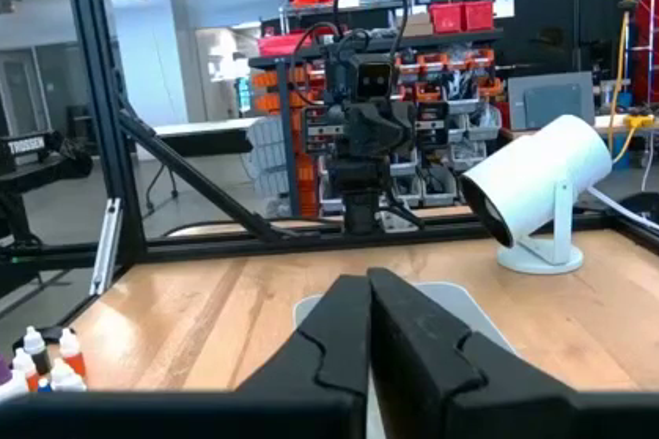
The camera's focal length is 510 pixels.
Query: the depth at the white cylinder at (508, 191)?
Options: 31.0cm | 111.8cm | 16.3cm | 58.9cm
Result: 58.9cm
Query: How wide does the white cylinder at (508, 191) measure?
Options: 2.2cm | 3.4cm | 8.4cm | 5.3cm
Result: 8.4cm
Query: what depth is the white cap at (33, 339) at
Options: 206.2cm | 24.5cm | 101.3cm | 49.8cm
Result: 49.8cm
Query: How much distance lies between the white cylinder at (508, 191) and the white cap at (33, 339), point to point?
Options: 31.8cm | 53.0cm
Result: 53.0cm
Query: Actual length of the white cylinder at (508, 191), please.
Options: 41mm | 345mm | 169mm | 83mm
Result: 169mm
